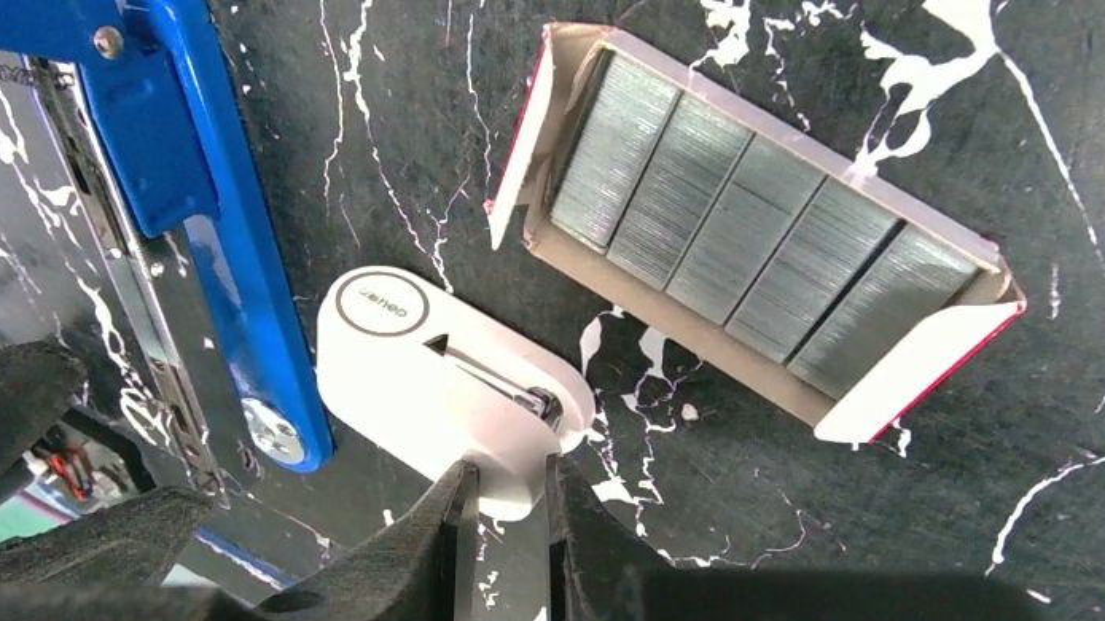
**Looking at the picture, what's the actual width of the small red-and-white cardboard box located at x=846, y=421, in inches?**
1.6 inches

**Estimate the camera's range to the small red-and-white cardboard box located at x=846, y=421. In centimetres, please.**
11.3 centimetres

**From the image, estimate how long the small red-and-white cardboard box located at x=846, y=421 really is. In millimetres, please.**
78 millimetres

